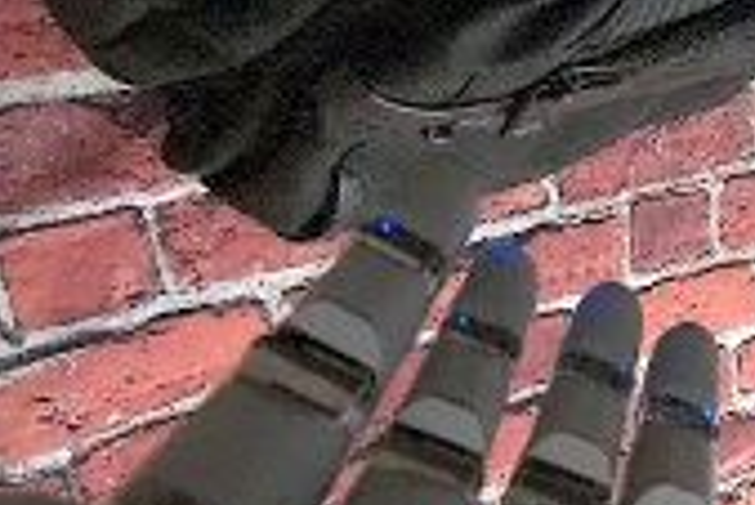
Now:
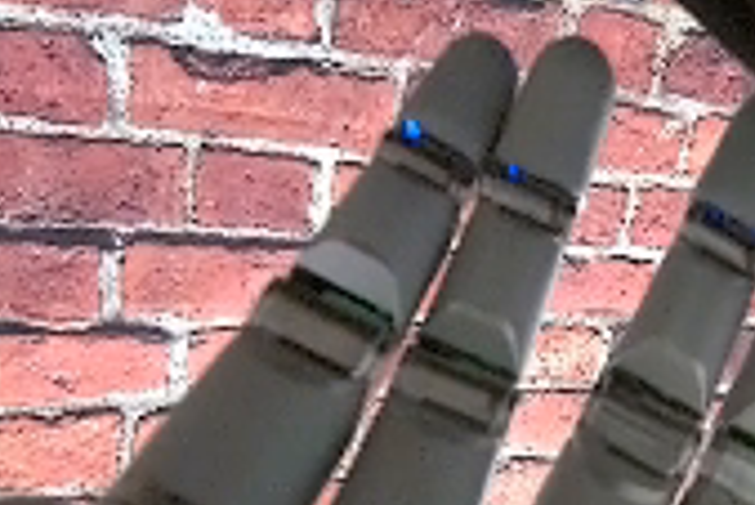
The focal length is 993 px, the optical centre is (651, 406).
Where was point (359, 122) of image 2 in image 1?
[598, 262]
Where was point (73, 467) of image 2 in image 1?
out of view
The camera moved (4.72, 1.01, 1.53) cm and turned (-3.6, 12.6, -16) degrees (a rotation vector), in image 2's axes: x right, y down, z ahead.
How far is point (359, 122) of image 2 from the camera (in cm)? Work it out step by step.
In image 1: (598, 262)
Lens distortion: small, but non-square pixels can throw off triangulation
Depth ≈ 76.8 cm
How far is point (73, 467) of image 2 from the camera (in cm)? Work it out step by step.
In image 1: out of view, so can't triangulate
Depth ≈ 78.0 cm
